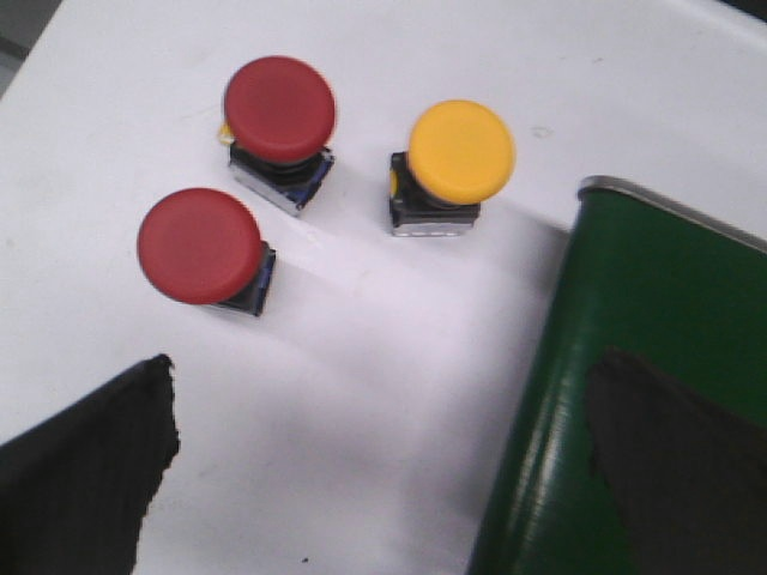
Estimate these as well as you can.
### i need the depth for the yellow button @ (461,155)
~203 millimetres.

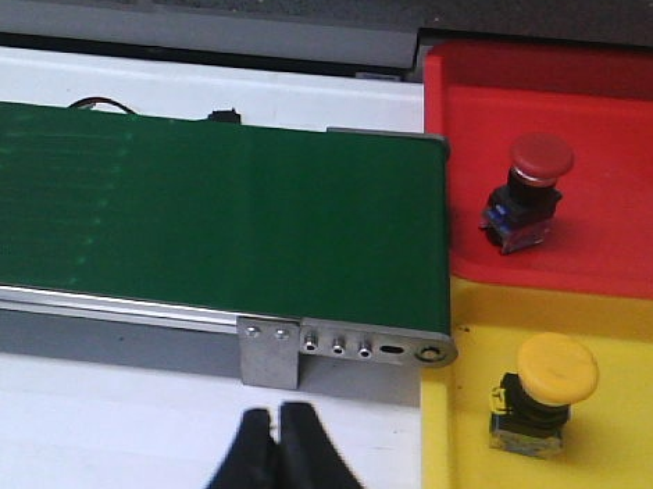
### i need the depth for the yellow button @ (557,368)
~326 millimetres.

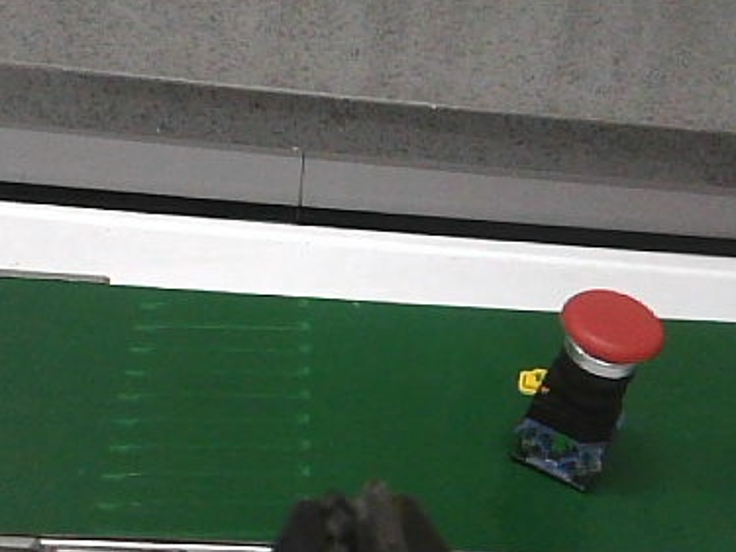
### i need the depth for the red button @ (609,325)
~359 millimetres.

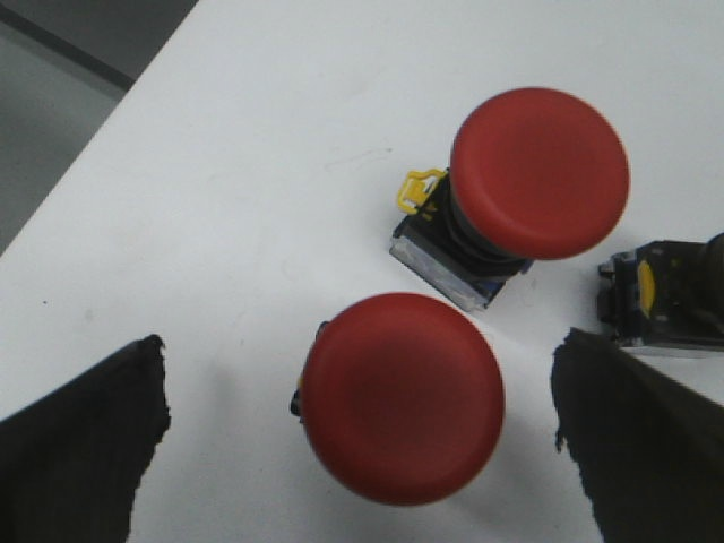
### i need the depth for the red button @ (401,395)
~103 millimetres.

